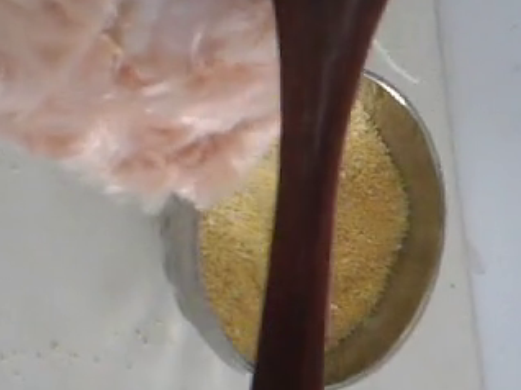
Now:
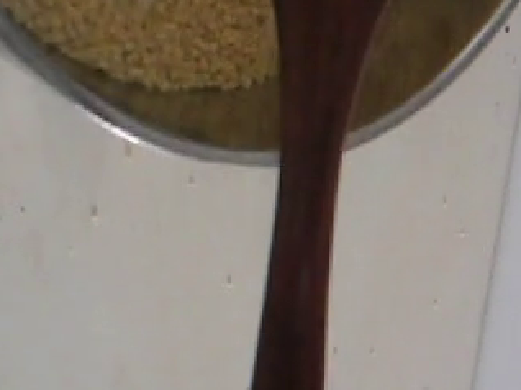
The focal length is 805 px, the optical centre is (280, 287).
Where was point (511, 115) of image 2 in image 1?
[473, 329]
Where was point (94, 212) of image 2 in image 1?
out of view
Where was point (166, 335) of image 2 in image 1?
out of view
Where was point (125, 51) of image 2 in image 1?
hidden
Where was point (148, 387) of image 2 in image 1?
out of view
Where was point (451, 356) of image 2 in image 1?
out of view
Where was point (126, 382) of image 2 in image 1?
out of view
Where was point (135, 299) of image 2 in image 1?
out of view
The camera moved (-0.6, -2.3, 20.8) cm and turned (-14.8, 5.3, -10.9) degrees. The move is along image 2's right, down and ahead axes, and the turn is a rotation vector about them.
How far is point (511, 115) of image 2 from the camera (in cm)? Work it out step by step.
Same point in image 1: (473, 329)
Lens distortion: small
Corrected for the turn = (473, 329) rotated by (14.8, -5.3, 10.9) degrees = (406, 150)
Parallax in x = 406 - 511 = -105 px
Pixels from centre = 406 - 280 = 126 px
Depth = (focal length * move right - pixels from centre * move ahead) / parallax = (805 * (-0.6) - 126 * 20.8) / (-105) = (-483 - 2620.8) / (-105) = -3103.8 / (-105) = 29.6 cm
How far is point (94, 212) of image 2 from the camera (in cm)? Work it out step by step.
Same point in image 1: out of view, so can't triangulate
Depth by eye ~ 19.9 cm
